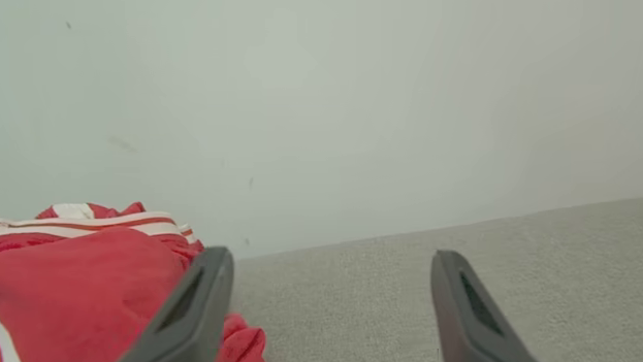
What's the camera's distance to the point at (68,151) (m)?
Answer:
Estimated at 0.66 m.
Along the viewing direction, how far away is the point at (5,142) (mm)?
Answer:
Depth: 654 mm.
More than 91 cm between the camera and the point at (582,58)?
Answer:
No.
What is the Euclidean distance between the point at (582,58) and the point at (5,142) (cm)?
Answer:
The distance is about 73 cm.
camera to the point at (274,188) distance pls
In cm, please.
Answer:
Maybe 68 cm.
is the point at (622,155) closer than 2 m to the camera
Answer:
Yes.
